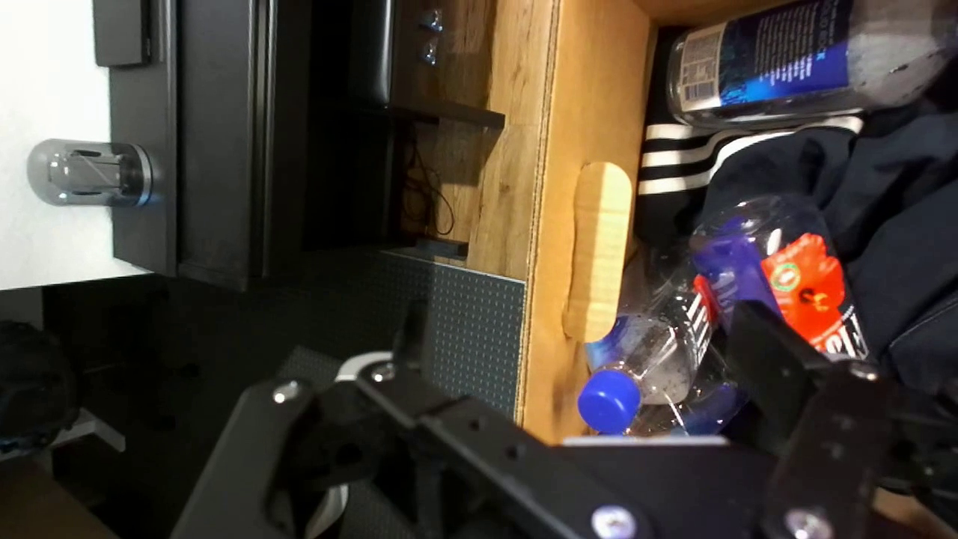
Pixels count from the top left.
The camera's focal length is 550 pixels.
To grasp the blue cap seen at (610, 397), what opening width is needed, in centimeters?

2.9 centimeters

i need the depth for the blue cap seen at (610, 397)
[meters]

0.291 meters

